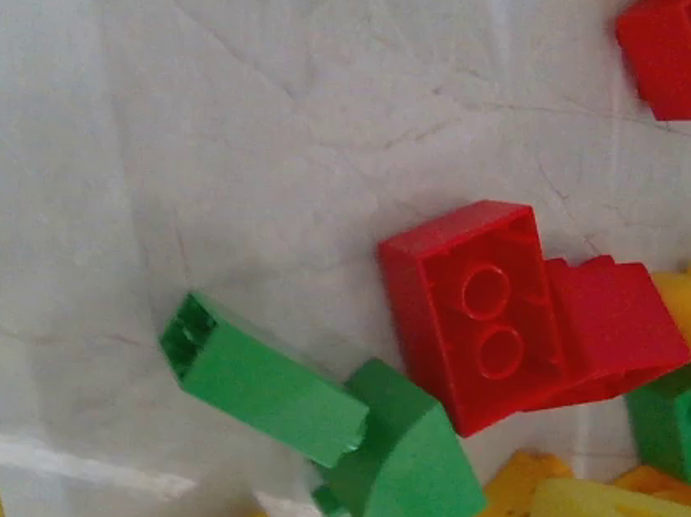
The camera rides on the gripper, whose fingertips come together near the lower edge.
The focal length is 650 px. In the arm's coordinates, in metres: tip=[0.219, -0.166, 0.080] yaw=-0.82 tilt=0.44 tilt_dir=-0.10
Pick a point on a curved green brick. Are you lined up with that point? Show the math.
Curved green brick: at (411, 474)
Going straight down, the gripper lands at: (170, 374)
Offset right in the image ~ 0.046 m
Offset up in the image ~ -0.018 m
Image right, in the arm's axes = (cos(yaw), sin(yaw)) = (cos(-0.82), sin(-0.82)) = (0.682, -0.731)
Image up, in the arm's axes = (-sin(yaw), cos(yaw)) = (0.731, 0.682)
Move = offset right * image right + offset up * image up = 0.046 * (0.682, -0.731) + (-0.018) * (0.731, 0.682) = (0.018, -0.046) m
Target = tip + move = (0.219, -0.166) + (0.018, -0.046) = (0.237, -0.212) m
Distance to move = sqrt(0.018**2 + (-0.046)**2) = 0.049 m
Lined up (within 0.02 m)? 0.049 >= 0.02, so no
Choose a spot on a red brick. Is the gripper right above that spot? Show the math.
Red brick: at (478, 309)
Going straight down, the gripper lands at: (170, 374)
Offset right in the image ~ 0.069 m
Offset up in the image ~ 0.015 m
Image right, in the arm's axes = (cos(yaw), sin(yaw)) = (cos(-0.82), sin(-0.82)) = (0.682, -0.731)
Image up, in the arm's axes = (-sin(yaw), cos(yaw)) = (0.731, 0.682)
Move = offset right * image right + offset up * image up = 0.069 * (0.682, -0.731) + 0.015 * (0.731, 0.682) = (0.058, -0.040) m
Target = tip + move = (0.219, -0.166) + (0.058, -0.040) = (0.277, -0.206) m
Distance to move = sqrt(0.058**2 + (-0.040)**2) = 0.070 m
Lined up (within 0.02 m)? 0.070 >= 0.02, so no
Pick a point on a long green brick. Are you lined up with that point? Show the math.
Long green brick: at (260, 390)
Going straight down, the gripper lands at: (170, 374)
Offset right in the image ~ 0.011 m
Offset up in the image ~ 0.006 m, after correcting for the viewing angle (in raw pixels, the point is below the landing spot)
Image right, in the arm's axes = (cos(yaw), sin(yaw)) = (cos(-0.82), sin(-0.82)) = (0.682, -0.731)
Image up, in the arm's axes = (-sin(yaw), cos(yaw)) = (0.731, 0.682)
Move = offset right * image right + offset up * image up = 0.011 * (0.682, -0.731) + 0.006 * (0.731, 0.682) = (0.012, -0.004) m
Target = tip + move = (0.219, -0.166) + (0.012, -0.004) = (0.231, -0.170) m
Distance to move = sqrt(0.012**2 + (-0.004)**2) = 0.013 m
Lined up (within 0.02 m)? 0.013 < 0.02, so yes
